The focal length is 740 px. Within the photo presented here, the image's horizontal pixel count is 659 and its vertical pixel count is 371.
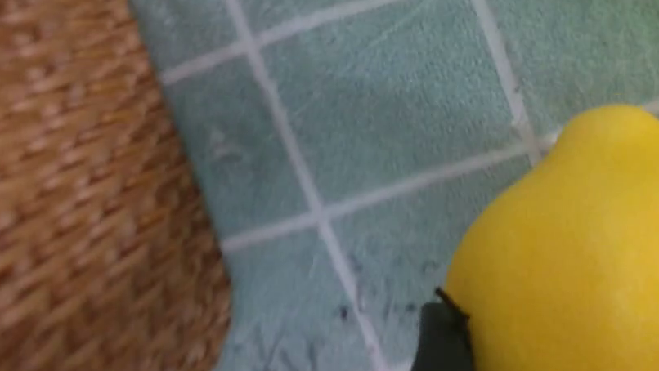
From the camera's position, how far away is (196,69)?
0.561ft

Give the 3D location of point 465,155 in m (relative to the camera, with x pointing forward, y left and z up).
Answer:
(0.163, -0.030, 0.007)

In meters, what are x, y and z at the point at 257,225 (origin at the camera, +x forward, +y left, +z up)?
(0.174, 0.017, -0.009)

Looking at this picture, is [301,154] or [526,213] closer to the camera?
[526,213]

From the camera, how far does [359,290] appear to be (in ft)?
0.566

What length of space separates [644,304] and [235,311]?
0.107 meters

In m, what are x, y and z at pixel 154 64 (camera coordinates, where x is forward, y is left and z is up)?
(0.173, 0.040, 0.028)

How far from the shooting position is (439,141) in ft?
0.535

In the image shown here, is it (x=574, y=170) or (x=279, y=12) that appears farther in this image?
(x=279, y=12)

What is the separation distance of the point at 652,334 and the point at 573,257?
14mm

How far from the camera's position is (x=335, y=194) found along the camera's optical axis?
170 millimetres

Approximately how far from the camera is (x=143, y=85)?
162mm

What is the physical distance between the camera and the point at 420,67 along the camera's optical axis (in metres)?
0.161

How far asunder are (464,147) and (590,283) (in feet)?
0.226

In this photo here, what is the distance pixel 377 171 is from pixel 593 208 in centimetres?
7.1

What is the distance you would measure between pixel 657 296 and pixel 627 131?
0.030 meters

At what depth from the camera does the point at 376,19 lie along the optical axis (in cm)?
16.2

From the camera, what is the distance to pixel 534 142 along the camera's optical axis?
159mm

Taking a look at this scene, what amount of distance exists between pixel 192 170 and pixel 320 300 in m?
0.042

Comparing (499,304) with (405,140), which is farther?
(405,140)

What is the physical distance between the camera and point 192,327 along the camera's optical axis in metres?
0.158
